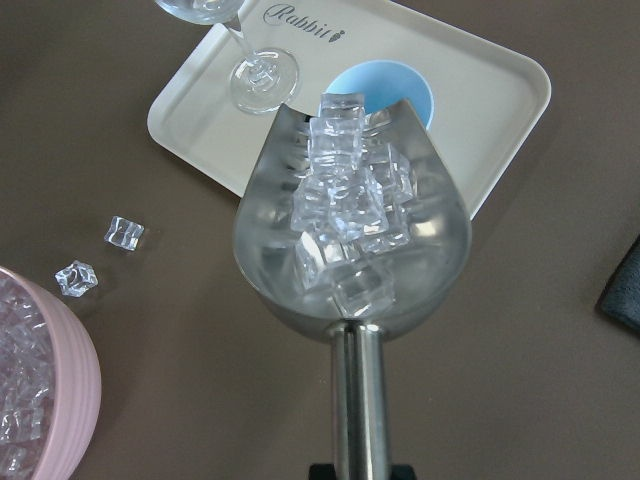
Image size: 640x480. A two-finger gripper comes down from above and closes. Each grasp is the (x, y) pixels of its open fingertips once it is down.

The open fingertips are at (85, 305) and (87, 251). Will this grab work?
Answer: Yes

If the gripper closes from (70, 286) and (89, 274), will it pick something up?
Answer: No

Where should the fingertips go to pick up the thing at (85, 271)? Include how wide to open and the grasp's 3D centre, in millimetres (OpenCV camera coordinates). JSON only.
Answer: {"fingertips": [[58, 294], [101, 265]], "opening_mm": 47, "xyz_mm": [-215, 37, 412]}

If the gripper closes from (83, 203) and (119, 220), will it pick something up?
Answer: No

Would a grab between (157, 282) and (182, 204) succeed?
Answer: No

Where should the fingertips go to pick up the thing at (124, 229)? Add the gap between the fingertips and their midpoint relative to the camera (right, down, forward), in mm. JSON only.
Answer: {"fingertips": [[106, 227], [145, 241]], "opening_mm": 45, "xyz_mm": [-176, -4, 415]}

